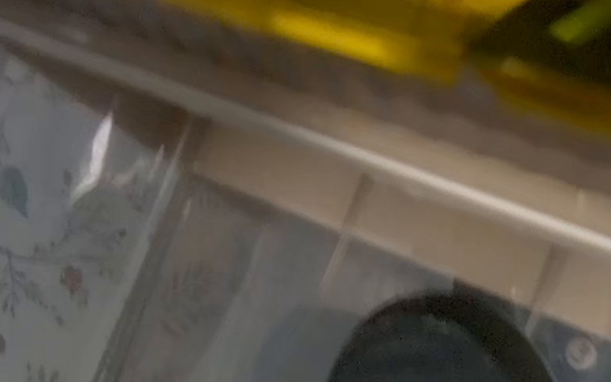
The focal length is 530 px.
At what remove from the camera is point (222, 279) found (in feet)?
0.818

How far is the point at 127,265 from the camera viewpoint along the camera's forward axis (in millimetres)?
265

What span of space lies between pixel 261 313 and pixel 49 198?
12.9 centimetres

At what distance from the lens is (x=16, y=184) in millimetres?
296

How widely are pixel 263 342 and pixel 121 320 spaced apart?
0.072 meters

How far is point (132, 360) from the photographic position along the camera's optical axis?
25.1cm

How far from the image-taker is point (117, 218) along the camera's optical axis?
0.274 m

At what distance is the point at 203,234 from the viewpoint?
0.847 ft

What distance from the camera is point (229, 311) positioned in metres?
0.244

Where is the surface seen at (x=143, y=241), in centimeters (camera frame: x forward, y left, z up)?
(26.6, 7.7, -2.5)

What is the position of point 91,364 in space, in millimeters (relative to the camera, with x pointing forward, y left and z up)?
(256, 100, -78)

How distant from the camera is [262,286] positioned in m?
0.243

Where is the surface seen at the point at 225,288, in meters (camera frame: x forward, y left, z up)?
(0.248, 0.036, -0.044)

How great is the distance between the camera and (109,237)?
0.272 meters
